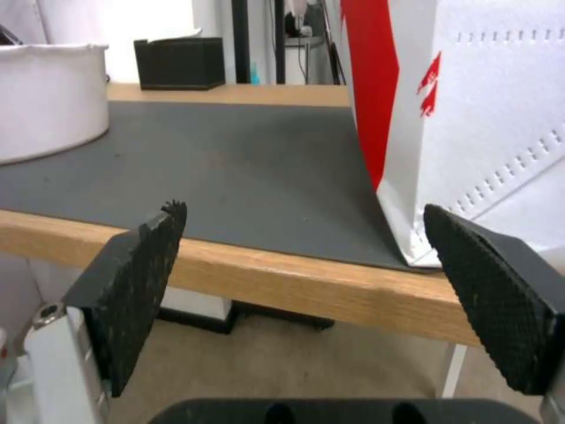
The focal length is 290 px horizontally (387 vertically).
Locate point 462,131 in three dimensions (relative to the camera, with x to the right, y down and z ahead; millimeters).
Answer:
(98, -32, 154)

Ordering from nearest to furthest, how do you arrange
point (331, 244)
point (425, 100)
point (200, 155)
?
point (425, 100) → point (331, 244) → point (200, 155)

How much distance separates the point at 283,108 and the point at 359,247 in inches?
14.93

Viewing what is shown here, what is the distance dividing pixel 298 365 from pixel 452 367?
1.699 feet

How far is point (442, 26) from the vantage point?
0.138 meters

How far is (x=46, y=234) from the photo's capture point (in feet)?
0.867

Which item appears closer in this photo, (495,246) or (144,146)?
(495,246)

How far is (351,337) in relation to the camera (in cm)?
114.7

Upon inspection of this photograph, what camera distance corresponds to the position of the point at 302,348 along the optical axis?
1.115 metres

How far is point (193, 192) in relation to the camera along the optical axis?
0.300m

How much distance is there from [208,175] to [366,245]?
196mm

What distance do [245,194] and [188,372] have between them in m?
0.974

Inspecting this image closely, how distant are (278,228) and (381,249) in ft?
0.272

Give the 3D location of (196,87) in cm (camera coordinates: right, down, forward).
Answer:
(-22.5, -24.4, 75.4)

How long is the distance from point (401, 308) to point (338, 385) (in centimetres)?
92.7

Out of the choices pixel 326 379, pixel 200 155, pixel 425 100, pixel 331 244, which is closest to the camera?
pixel 425 100

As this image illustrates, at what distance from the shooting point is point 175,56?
0.736 metres

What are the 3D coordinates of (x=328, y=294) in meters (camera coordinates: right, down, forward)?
(0.032, 0.043, 0.196)

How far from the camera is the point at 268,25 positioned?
144.7 centimetres

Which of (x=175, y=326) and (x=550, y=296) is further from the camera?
(x=175, y=326)

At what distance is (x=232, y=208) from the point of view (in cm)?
27.2

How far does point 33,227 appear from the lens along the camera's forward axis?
268 mm

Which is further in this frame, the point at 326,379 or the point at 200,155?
the point at 326,379
